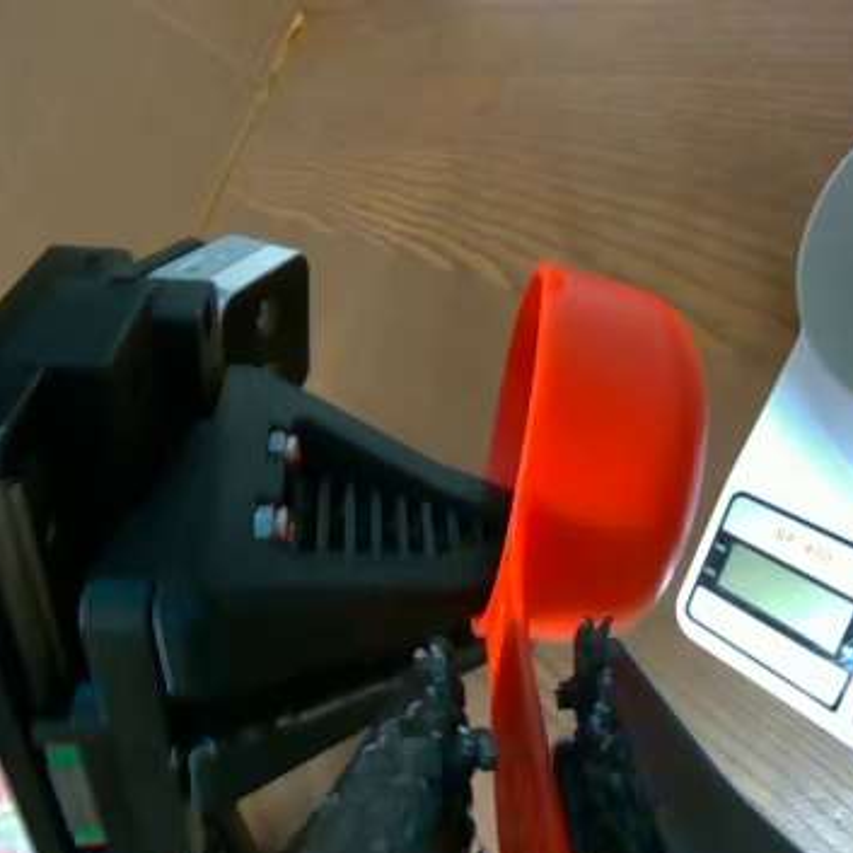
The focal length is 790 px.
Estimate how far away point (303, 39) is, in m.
0.809
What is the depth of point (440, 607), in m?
0.128
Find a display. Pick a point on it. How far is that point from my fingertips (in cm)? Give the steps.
Where the fingertips would meet: pixel (491, 719), depth ≈ 9.5 cm
Display: pixel (772, 588), depth ≈ 28.9 cm
Ahead = object depth − fingertip depth = 28.9 − 9.5 = 19.4 cm
Right of the fingertips ≈ 10.3 cm
Down from the fingertips ≈ 2.3 cm
Straight-line distance = √(ahead² + right² + down²) = √(19.4² + 10.3² + 2.3²) = 22.1 cm
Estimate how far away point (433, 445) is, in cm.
47.4
